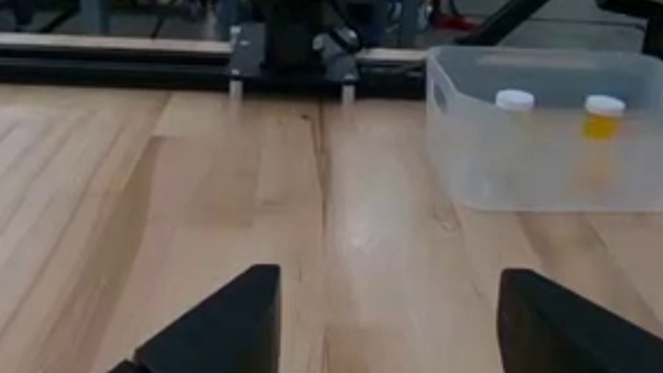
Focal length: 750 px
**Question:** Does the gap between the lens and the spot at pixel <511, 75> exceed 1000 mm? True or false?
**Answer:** false

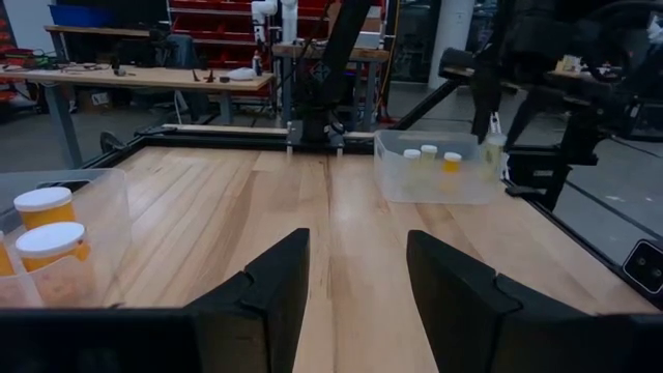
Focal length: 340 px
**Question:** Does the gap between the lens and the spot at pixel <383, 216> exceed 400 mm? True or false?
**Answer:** true

